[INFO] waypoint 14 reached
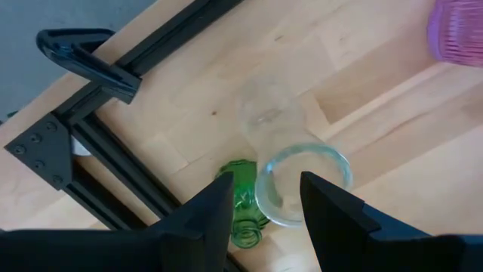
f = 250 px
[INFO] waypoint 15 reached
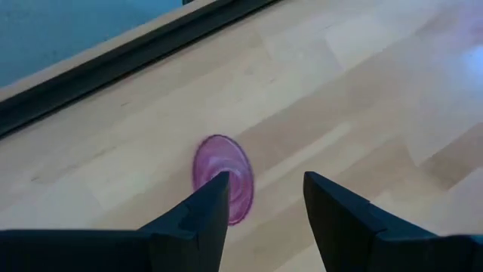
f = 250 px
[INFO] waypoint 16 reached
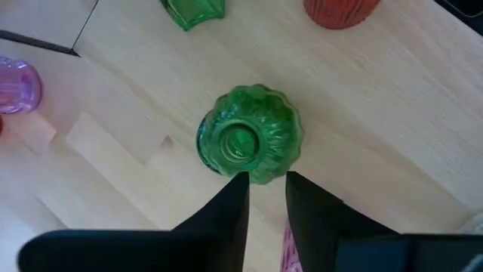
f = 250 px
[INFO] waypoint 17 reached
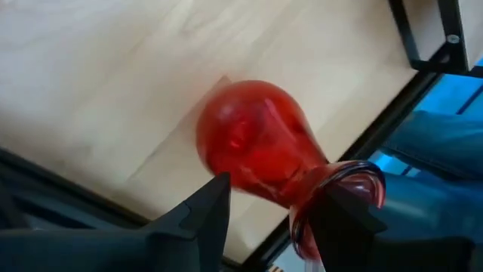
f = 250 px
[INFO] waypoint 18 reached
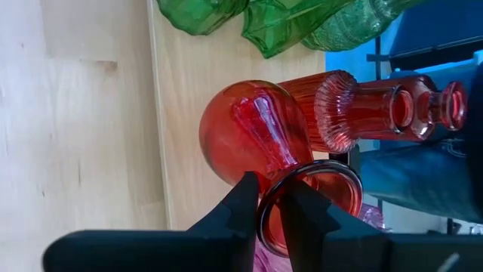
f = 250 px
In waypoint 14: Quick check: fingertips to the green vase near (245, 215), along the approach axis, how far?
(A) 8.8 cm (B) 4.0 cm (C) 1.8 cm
A
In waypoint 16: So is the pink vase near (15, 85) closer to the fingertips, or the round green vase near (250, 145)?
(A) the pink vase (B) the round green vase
B
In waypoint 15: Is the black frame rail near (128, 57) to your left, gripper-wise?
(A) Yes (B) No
A
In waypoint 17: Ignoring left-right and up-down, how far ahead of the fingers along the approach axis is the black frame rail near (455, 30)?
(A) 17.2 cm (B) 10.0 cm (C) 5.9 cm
B
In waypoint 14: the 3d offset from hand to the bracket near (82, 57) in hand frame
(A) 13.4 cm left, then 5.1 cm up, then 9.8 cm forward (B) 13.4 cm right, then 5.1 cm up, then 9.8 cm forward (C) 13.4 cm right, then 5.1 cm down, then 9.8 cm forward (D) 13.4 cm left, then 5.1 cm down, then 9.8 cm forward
A
